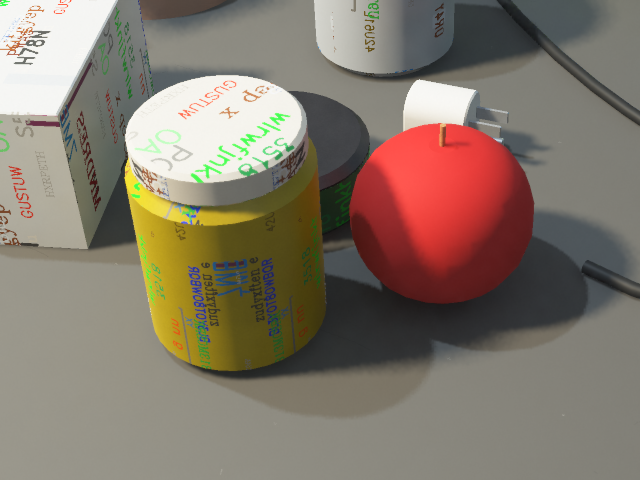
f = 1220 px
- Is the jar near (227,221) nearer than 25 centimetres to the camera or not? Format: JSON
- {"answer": false}
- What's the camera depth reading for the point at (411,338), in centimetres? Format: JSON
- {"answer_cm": 52.8}
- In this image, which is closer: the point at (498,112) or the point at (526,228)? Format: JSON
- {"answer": "point at (526,228)"}
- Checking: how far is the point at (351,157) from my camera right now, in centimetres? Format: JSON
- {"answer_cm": 57.1}
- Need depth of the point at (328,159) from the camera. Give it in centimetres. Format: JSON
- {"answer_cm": 57.0}
